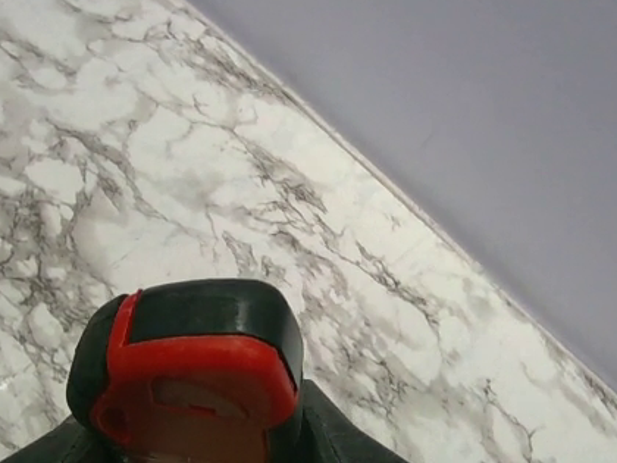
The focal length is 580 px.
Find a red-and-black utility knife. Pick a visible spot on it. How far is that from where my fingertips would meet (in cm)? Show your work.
Where the fingertips would meet: pixel (216, 393), depth: about 14.9 cm
Red-and-black utility knife: pixel (184, 375), depth: about 7.7 cm
Forward = object depth - fingertip depth = 7.7 - 14.9 = -7.2 cm
Right of the fingertips: about -0.2 cm
Down from the fingertips: about -1.2 cm
Total distance = sqrt(forward^2 + right^2 + down^2) = sqrt((-7.2)^2 + (-0.2)^2 + (-1.2)^2) = 7.3 cm
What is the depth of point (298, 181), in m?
0.55
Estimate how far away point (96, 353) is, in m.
0.08
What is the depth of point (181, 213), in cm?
51.5
